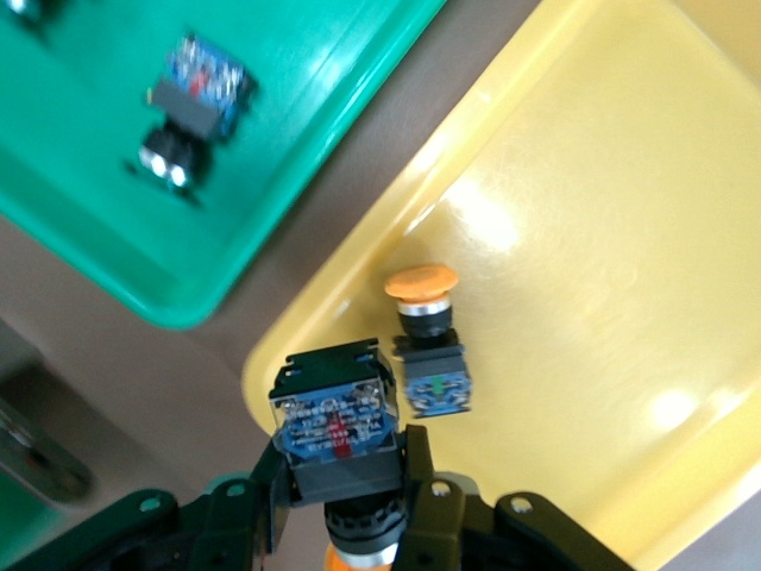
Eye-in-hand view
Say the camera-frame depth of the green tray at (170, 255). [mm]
266
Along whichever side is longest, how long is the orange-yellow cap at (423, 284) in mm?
38
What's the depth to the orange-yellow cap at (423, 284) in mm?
235
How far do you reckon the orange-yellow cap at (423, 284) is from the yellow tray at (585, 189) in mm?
105
